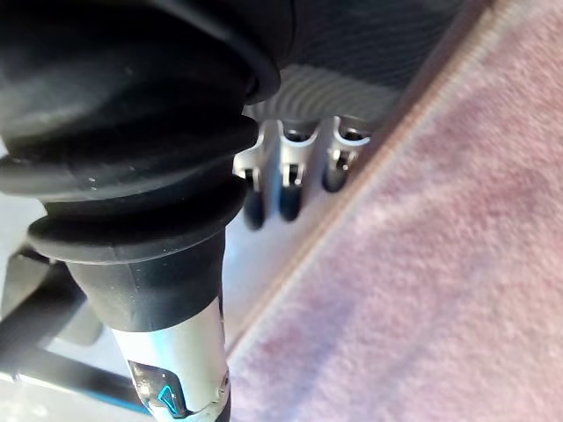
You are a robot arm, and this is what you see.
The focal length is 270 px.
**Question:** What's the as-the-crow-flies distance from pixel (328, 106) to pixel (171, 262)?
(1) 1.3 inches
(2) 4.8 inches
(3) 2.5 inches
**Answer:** 3

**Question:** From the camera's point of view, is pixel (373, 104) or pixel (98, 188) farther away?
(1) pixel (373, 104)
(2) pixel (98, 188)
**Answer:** 1

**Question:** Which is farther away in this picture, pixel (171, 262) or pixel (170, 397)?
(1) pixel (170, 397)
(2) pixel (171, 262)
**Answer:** 1

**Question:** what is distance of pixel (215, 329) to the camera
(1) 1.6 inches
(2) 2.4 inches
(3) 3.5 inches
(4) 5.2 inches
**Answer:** 3

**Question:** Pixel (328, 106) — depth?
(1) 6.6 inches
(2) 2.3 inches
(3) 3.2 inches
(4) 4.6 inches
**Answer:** 3

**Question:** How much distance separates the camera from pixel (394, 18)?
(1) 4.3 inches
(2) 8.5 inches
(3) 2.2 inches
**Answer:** 3

